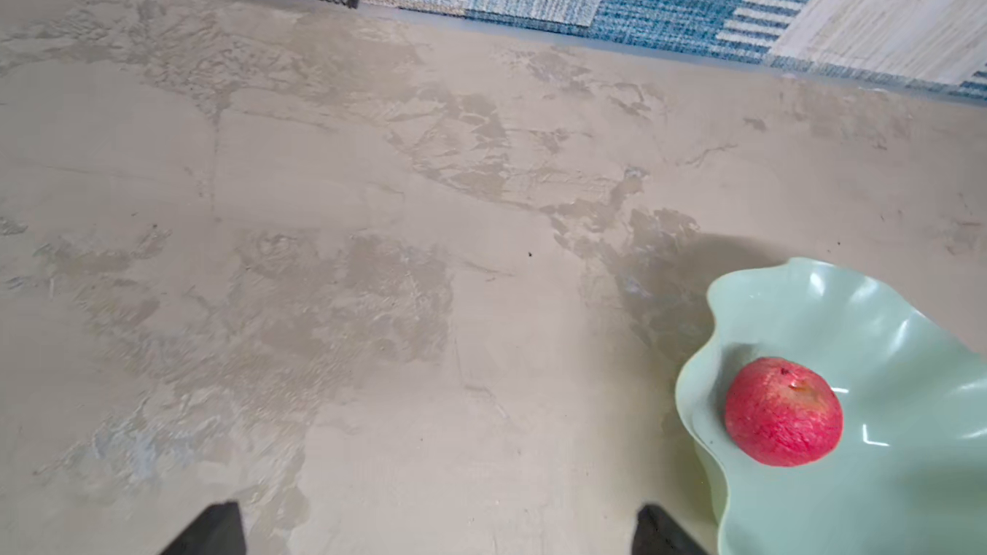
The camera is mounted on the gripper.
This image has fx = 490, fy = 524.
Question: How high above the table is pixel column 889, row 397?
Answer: 1.1 inches

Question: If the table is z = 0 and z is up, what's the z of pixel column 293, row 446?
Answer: 0.0 inches

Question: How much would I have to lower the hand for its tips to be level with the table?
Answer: 7.5 inches

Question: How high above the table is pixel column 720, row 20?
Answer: 0.7 inches

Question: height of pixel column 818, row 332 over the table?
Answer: 1.3 inches

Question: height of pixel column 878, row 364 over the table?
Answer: 1.3 inches

